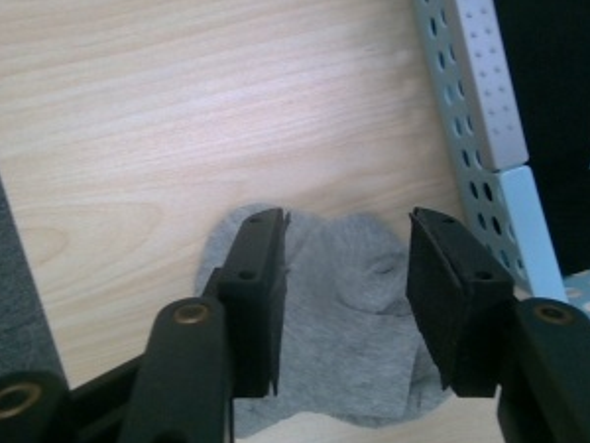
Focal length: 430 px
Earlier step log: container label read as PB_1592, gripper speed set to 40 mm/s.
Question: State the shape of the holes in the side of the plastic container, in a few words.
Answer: Small rounded ovals

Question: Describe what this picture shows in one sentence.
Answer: A black two-fingered gripper is above a crumpled grey cloth item on a light wood-grain surface, with a pale blue and grey perforated plastic container at the right.

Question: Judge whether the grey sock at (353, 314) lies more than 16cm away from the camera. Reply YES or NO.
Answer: YES

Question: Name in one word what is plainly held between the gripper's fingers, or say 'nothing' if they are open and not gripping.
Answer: Nothing

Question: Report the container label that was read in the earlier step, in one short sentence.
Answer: The container label was read as PB_1592.

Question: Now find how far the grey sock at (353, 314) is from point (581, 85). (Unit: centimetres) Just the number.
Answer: 16

